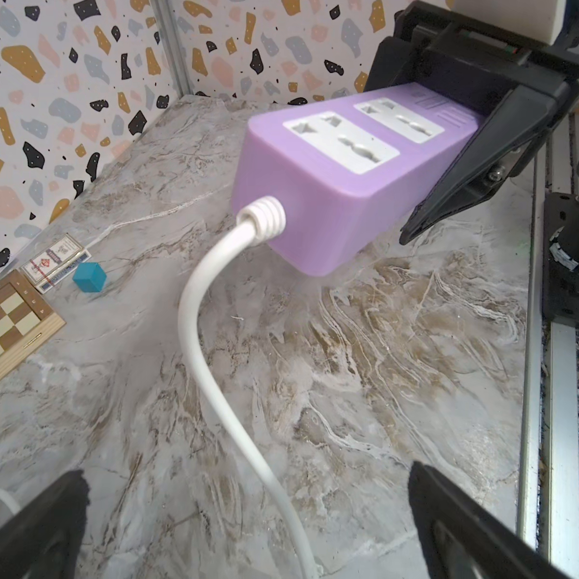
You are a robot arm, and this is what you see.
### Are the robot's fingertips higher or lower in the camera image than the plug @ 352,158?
lower

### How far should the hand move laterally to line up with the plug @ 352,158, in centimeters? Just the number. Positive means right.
3.5

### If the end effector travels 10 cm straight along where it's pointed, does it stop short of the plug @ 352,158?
no

